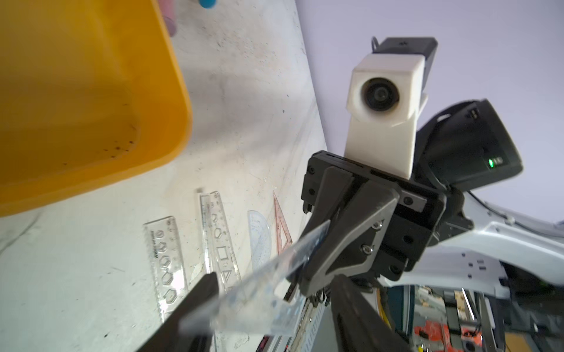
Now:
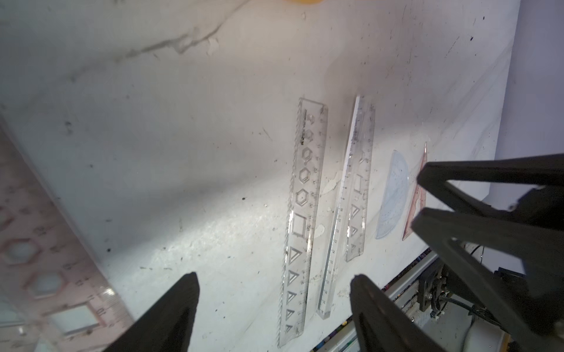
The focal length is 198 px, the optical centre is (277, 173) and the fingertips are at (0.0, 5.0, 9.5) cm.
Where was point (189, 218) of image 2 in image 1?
out of view
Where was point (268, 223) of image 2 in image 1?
[140, 339]
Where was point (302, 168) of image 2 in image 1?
[163, 274]
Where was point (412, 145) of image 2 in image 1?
[262, 199]
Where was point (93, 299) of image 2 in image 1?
out of view
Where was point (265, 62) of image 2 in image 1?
[98, 217]
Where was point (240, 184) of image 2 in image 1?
[98, 326]
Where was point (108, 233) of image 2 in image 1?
out of view
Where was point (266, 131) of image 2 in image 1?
[115, 267]
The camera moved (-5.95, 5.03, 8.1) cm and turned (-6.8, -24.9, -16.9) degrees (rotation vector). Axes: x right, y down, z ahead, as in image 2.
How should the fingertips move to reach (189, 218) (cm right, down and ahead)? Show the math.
In image 1: out of view, so can't triangulate
Depth ≈ 12.4 cm
Right of the camera ≈ -5.5 cm
Down from the camera ≈ 2.6 cm
From the fingertips = (right, down, depth) - fingertips = (-5.5, 2.6, 12.4) - (0.0, 5.0, 9.5) = (-5.5, -2.4, 2.9) cm
Between the fingers? no
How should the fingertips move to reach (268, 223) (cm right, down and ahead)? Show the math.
In image 1: (140, 339)
Lens distortion: small
With the camera's turn undone = (140, 339) rotated by (6.8, 24.9, 16.9) degrees = (220, 253)
Parallax in x = 220 - 268 = -48 px
Pixels from centre = 220 - 277 = -57 px
Depth = (focal length × move right - pixels from centre × move ahead) / parallax = (198 × (-5.95) - (-57) × 8.1) / (-48) = (-1178.1 - (-461.7)) / (-48) = -716.4 / (-48) = 14.9 cm
Right of the camera ≈ -0.7 cm
Down from the camera ≈ 3.6 cm
From the fingertips = (right, down, depth) - fingertips = (-0.7, 3.6, 14.9) - (0.0, 5.0, 9.5) = (-0.7, -1.4, 5.4) cm
Between the fingers? no
